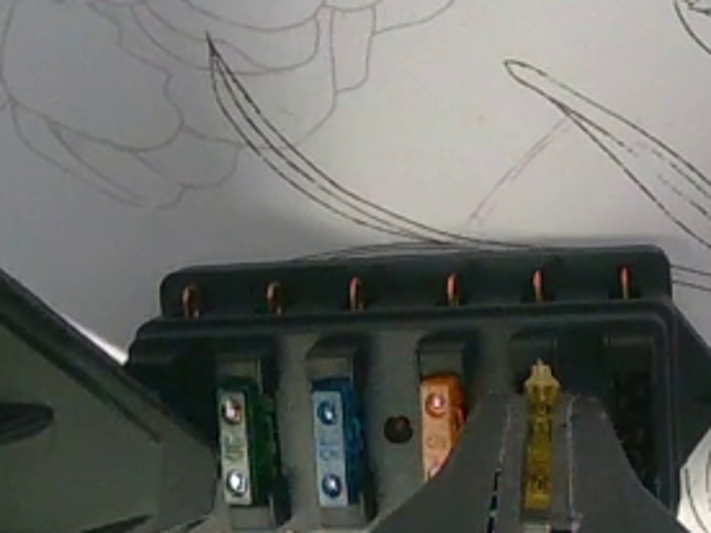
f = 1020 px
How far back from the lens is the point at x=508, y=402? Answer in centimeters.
13.6 cm.

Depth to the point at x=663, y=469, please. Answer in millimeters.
159 mm.

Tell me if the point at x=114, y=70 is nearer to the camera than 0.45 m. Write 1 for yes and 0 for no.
1

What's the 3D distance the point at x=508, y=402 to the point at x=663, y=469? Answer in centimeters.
4.0 cm.

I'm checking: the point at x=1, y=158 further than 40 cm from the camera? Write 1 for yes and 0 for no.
0

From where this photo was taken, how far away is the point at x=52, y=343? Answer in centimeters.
14.0 cm.

